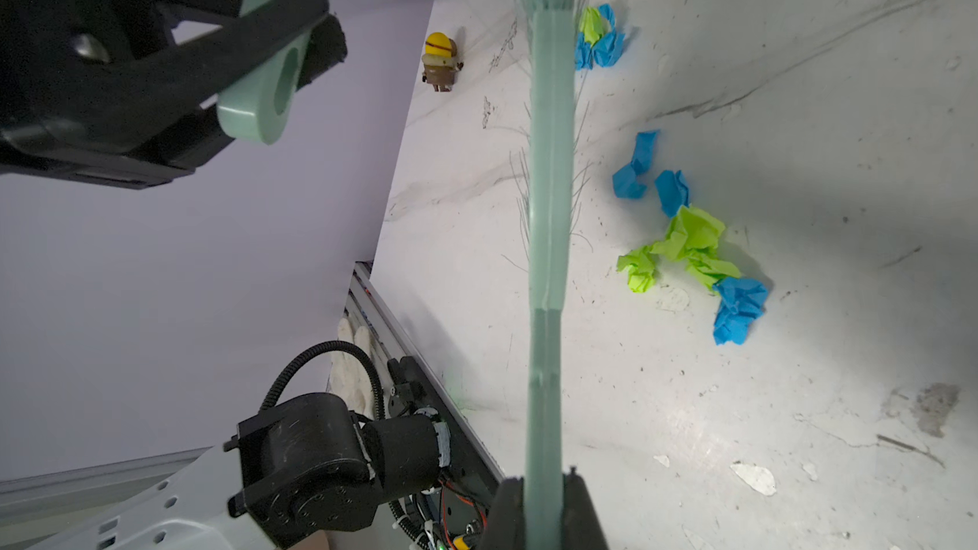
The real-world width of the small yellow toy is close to 40mm.
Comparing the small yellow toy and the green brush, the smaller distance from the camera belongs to the green brush.
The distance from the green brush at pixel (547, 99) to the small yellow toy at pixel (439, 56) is 344mm.
